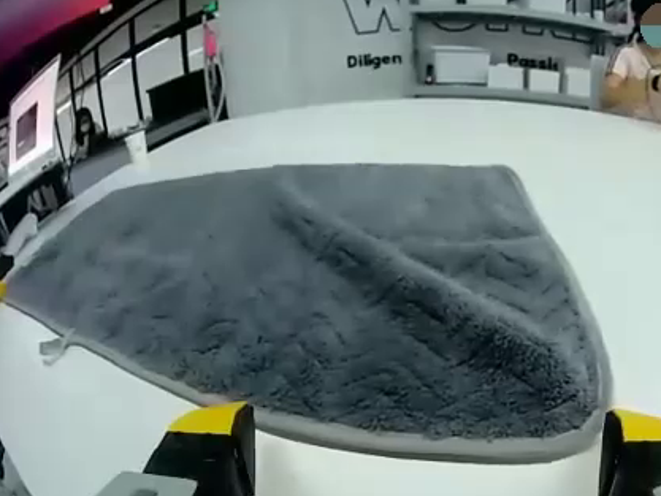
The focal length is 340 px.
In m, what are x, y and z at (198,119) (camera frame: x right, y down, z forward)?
(-1.271, -1.151, 2.778)

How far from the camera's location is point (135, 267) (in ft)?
0.900

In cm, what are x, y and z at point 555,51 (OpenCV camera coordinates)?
(165.0, -162.5, 188.1)

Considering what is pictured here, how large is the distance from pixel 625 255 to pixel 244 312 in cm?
26.1

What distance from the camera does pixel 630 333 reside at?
0.389ft

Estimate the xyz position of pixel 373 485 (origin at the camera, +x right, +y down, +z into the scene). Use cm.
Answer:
(1.0, 8.5, 9.9)

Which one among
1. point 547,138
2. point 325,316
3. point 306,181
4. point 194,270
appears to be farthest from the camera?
point 547,138

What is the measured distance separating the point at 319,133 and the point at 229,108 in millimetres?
2681

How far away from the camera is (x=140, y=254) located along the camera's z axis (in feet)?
0.969

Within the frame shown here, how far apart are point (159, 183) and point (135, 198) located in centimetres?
6.3

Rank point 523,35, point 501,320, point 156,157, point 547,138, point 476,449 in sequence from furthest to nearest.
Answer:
1. point 523,35
2. point 156,157
3. point 547,138
4. point 501,320
5. point 476,449

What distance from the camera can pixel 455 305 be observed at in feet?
0.517

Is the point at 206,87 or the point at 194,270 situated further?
the point at 206,87

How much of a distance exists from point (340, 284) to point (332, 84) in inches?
111.17

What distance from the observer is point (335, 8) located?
2.297m

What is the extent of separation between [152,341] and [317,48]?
290.1cm

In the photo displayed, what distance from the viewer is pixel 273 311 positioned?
18.7 centimetres

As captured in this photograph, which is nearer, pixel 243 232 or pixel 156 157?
pixel 243 232

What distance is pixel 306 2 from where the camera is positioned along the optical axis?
7.559 ft

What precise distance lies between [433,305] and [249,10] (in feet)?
10.477

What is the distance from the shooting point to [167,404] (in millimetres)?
146

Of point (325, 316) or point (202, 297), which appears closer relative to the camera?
point (325, 316)

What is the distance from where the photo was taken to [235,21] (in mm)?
2447
